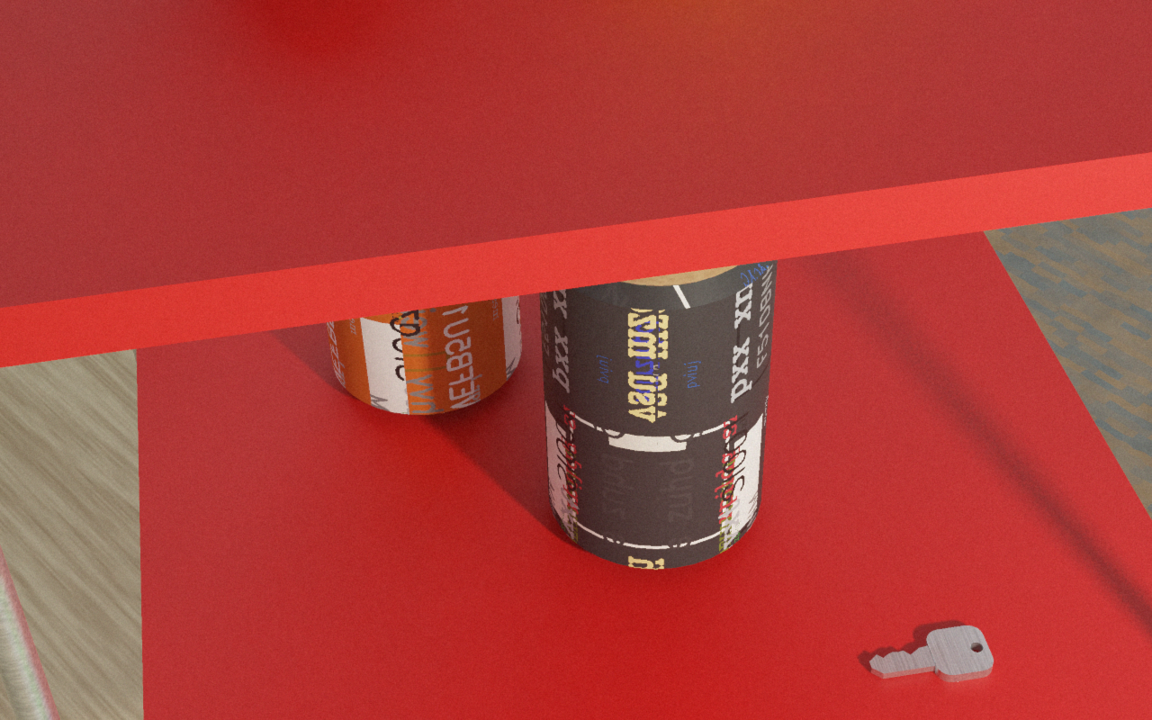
**Question:** Judging from the image, how far is the key located at (940, 656) from the point at (7, 598)?
**Answer:** roughly 31.3 centimeters

**Question:** Could you estimate how far the key located at (940, 656) is from the camera?
**Answer:** roughly 57.7 centimeters

**Question:** From where this photo was taken, how far away is the point at (7, 598)?
**Answer:** roughly 37.0 centimeters

**Question:** Find which of the point at (547, 9) and the point at (431, 508) lies farther from the camera.
**Answer:** the point at (431, 508)

